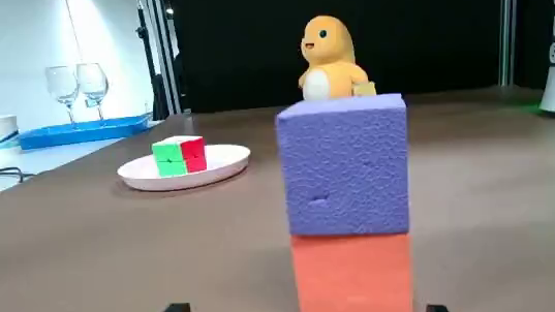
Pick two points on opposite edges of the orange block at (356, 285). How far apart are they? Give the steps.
Physical size ≈ 6.0 cm
Edges: (297, 287), (411, 285)
Size in pixels = √((411 - 297)² + (287 - 285)²) = 114 px
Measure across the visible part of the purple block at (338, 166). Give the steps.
Physical size ≈ 5.8 cm
Edges: (282, 169), (406, 163)
Size in pixels = √((406 - 282)² + (169 - 163)²) = 124 px
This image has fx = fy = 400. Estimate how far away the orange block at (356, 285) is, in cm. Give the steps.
Distance from the camera = focal length × physical size / size in pixels = 400 × 6.0 / 114 = 21.1 cm
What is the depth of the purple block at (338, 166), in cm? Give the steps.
Distance from the camera = focal length × physical size / size in pixels = 400 × 5.8 / 124 = 18.7 cm
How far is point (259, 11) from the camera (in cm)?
129.3
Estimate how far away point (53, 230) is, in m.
0.415
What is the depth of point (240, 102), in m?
1.384
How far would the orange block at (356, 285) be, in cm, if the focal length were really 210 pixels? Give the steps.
Distance from the camera = focal length × physical size / size in pixels = 210 × 6.0 / 114 = 11.1 cm
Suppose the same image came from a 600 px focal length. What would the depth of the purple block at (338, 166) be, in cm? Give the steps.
Distance from the camera = focal length × physical size / size in pixels = 600 × 5.8 / 124 = 28.1 cm
